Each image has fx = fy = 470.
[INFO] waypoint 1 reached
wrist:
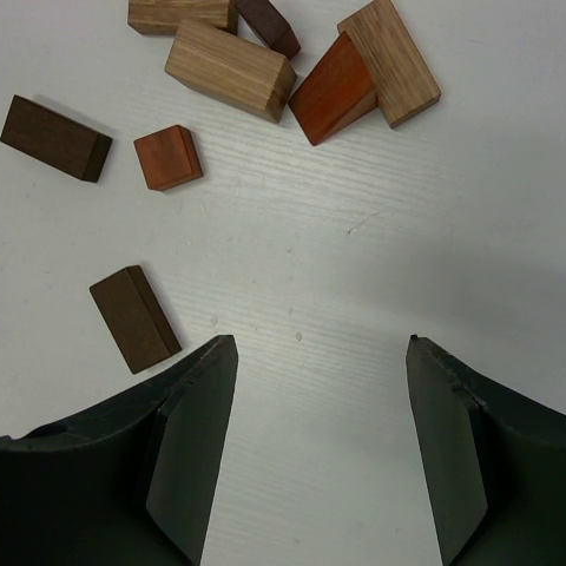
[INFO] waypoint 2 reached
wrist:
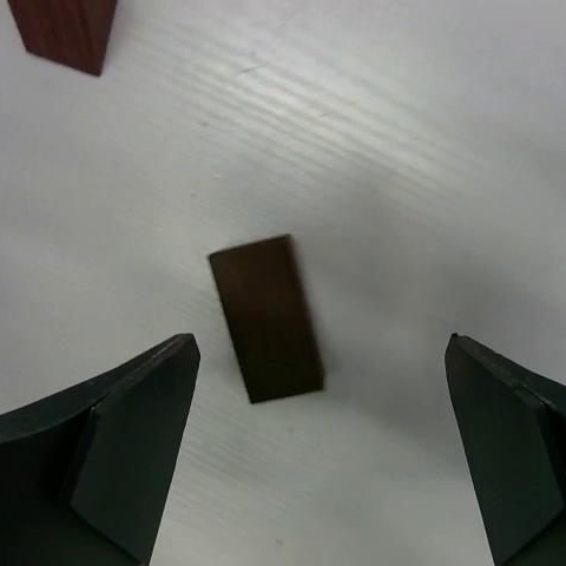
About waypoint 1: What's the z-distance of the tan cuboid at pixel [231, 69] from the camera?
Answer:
0.233 m or so.
